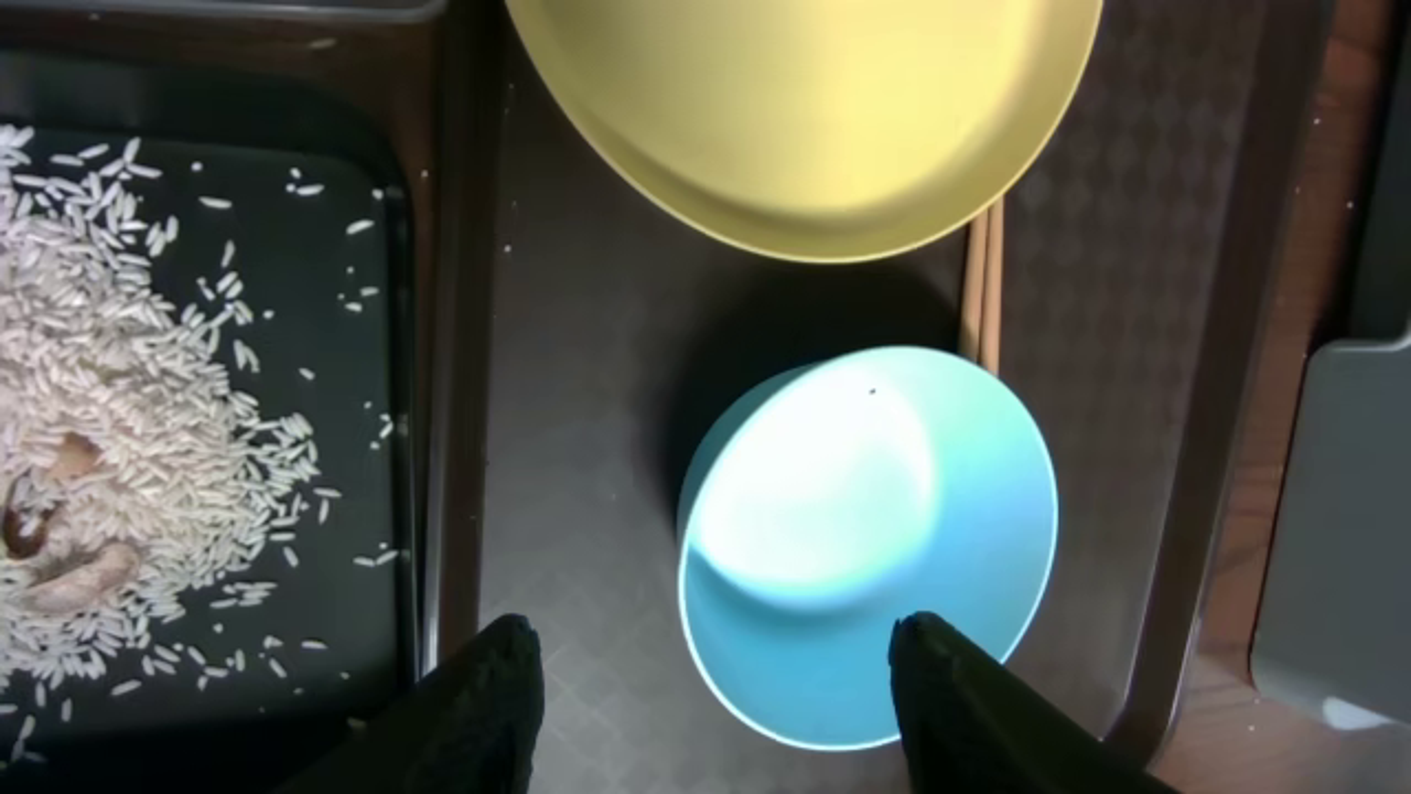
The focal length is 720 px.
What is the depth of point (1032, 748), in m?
0.058
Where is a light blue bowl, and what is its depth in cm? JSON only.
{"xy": [869, 497], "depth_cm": 25.0}
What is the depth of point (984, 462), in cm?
22.9
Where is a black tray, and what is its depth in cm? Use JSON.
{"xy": [148, 739], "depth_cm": 19.6}
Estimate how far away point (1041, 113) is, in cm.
22.2
